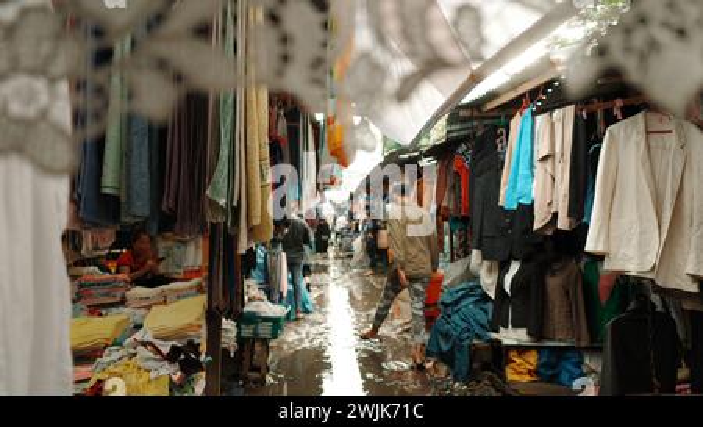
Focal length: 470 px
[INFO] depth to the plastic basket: 4.4 m
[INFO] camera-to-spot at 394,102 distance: 1.9 m
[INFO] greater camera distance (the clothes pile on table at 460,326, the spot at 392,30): the clothes pile on table at 460,326
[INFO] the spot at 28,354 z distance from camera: 1.5 m
